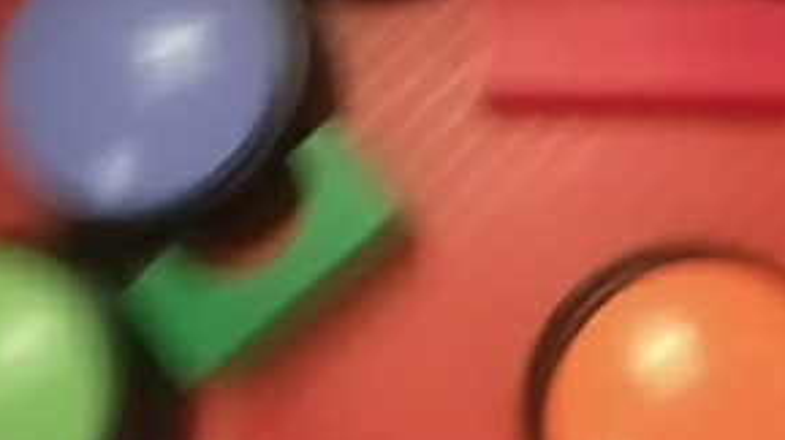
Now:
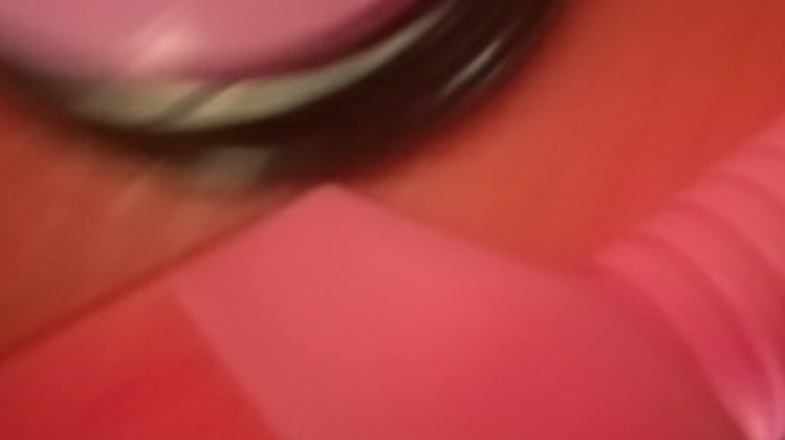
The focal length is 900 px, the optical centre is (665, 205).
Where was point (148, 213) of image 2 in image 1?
out of view
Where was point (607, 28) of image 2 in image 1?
out of view
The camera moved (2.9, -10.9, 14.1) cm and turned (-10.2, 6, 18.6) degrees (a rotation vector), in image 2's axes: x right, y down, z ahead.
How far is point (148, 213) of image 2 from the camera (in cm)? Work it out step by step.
Match in image 1: out of view, so can't triangulate
Estimated depth: about 10.7 cm
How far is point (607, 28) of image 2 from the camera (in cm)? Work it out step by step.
Match in image 1: out of view, so can't triangulate
Estimated depth: about 11.9 cm
